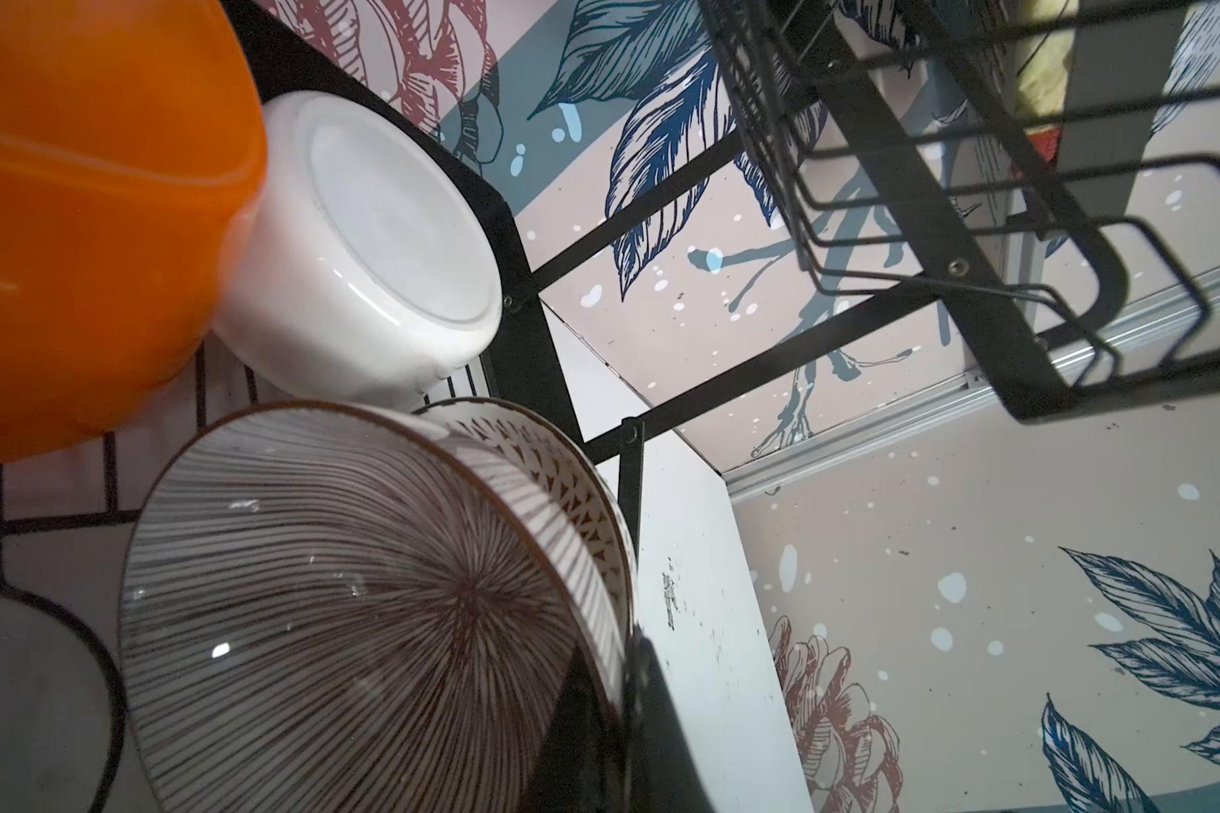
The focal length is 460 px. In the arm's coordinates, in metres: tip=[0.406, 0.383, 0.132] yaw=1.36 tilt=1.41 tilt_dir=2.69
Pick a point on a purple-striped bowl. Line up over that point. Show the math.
Purple-striped bowl: at (353, 618)
Where the gripper would land: (377, 724)
Offset right in the image: about -0.018 m
Offset up in the image: about 0.021 m
Image right, in the arm's axes = (cos(yaw), sin(yaw)) = (cos(1.36), sin(1.36)) = (0.209, 0.978)
Image up, in the arm's axes = (-sin(yaw), cos(yaw)) = (-0.978, 0.209)
Move = offset right * image right + offset up * image up = -0.018 * (0.209, 0.978) + 0.021 * (-0.978, 0.209) = (-0.024, -0.013) m
Target = tip + move = (0.406, 0.383) + (-0.024, -0.013) = (0.382, 0.370) m
Length of the move = sqrt((-0.024)^2 + (-0.013)^2) = 0.027 m
Lined up to begin with (within 0.02 m)? 0.027 >= 0.02, so no
